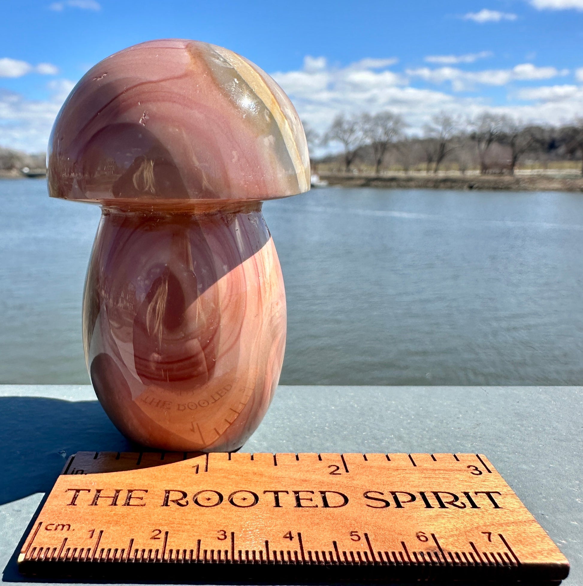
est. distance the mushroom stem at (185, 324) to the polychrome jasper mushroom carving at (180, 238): 1.6 cm
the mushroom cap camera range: 14.3 cm
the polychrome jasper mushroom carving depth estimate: 15.4 cm
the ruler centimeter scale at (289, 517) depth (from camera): 14.7 cm
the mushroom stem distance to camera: 15.5 cm
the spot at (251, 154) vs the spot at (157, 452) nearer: the spot at (251, 154)
